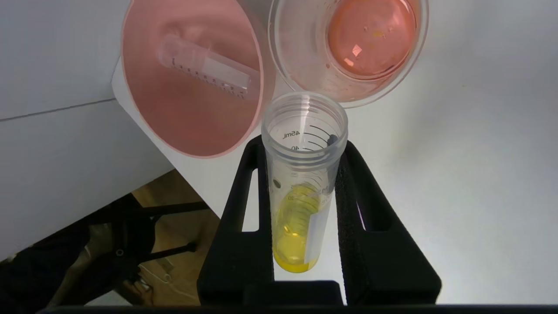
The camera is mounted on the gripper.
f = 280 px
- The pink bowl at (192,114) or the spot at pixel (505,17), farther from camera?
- It would be the pink bowl at (192,114).
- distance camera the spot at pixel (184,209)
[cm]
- Estimated at 114.9 centimetres.
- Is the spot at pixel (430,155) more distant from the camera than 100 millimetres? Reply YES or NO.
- YES
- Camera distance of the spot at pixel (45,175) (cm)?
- 43.6 centimetres, roughly.
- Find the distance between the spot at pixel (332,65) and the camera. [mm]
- About 253 millimetres.
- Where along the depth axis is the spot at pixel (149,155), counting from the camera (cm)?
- Estimated at 69.3 centimetres.
